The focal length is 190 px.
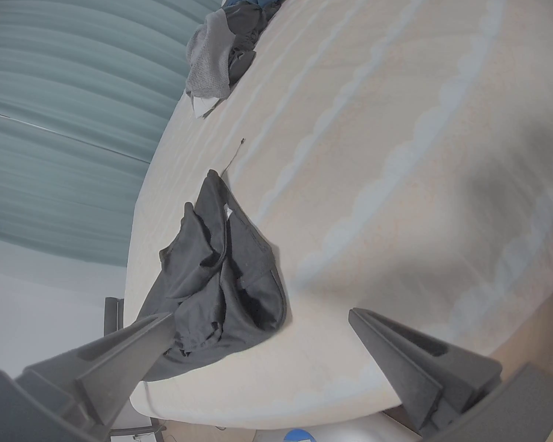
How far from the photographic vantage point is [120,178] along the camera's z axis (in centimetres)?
139.7

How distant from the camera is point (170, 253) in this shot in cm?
29.5

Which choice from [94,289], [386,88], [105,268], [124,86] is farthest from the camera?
[105,268]

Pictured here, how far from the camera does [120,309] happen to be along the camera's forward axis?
1696 mm

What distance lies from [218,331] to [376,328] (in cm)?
14.0

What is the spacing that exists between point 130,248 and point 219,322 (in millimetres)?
1135

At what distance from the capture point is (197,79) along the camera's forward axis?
0.29 m

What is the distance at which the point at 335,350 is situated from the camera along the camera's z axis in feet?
0.33

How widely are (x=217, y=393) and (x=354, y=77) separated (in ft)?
1.10

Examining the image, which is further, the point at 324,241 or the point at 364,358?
the point at 324,241

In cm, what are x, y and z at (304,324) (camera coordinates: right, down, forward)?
(2.0, 6.9, 12.0)

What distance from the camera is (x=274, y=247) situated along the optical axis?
15.5cm

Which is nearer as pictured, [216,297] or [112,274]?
[216,297]

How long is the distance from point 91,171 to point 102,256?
1211 millimetres

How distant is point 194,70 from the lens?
27.5cm

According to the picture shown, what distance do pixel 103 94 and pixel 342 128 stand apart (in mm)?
1757

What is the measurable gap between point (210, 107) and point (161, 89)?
4.264ft

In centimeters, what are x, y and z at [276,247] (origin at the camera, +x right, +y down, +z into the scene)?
(0.0, 2.1, 15.3)

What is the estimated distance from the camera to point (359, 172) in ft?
0.38

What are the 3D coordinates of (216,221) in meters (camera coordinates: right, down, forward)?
(-0.069, 0.001, 0.214)

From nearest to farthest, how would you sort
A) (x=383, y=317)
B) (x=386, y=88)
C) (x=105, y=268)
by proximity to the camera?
(x=383, y=317) → (x=386, y=88) → (x=105, y=268)

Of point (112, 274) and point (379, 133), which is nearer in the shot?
point (379, 133)

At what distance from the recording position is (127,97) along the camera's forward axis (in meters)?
1.02
